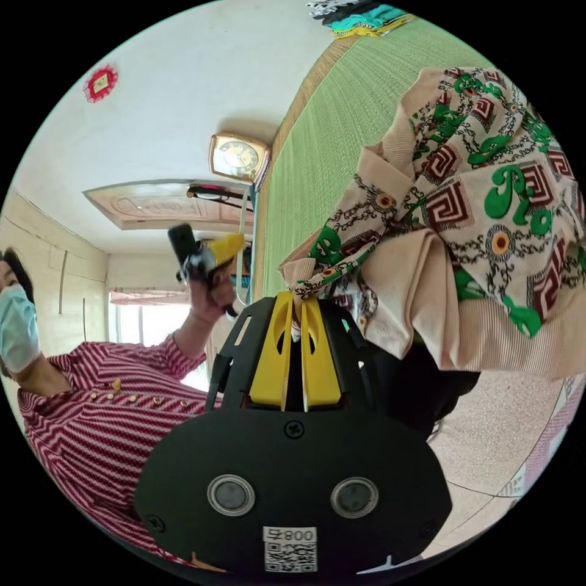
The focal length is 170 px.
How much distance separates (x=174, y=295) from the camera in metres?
2.738

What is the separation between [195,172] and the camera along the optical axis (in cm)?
99.4

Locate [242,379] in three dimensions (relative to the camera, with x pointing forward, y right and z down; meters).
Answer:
(0.065, -0.021, 0.033)

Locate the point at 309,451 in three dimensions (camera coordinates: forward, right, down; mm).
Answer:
(39, 5, 44)

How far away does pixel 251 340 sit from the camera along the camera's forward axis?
0.081m

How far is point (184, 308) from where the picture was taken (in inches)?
110.75

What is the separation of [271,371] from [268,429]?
0.027m

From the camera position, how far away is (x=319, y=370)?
70 mm

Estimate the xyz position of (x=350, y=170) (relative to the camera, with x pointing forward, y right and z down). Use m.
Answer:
(0.197, 0.081, -0.187)

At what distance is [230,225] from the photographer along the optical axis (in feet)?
6.544

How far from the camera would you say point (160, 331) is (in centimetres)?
266.6

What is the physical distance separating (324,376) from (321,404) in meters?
0.012

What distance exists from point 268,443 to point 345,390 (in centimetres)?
3.6

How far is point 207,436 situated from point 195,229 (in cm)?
243.2

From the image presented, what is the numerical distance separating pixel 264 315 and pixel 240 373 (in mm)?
36

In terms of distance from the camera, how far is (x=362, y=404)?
0.187 ft

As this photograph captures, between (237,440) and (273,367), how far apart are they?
0.034 metres

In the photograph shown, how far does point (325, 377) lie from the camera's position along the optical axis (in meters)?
0.068
